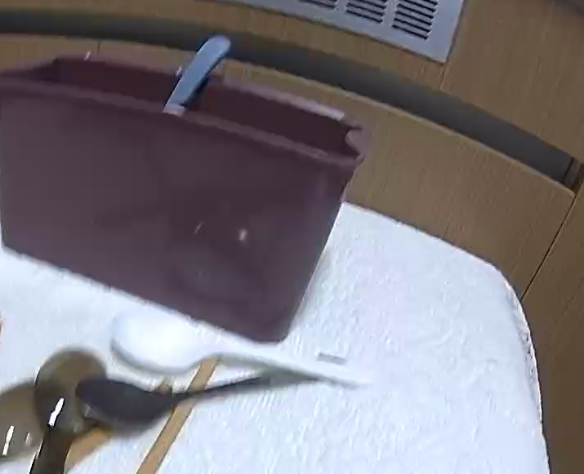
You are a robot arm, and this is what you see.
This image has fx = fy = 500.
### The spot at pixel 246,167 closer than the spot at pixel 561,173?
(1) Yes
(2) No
1

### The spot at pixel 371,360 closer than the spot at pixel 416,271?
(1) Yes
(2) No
1

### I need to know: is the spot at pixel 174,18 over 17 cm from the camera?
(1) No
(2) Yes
2

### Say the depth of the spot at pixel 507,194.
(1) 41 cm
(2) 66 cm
1

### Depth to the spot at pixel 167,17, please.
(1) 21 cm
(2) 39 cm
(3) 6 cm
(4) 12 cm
2

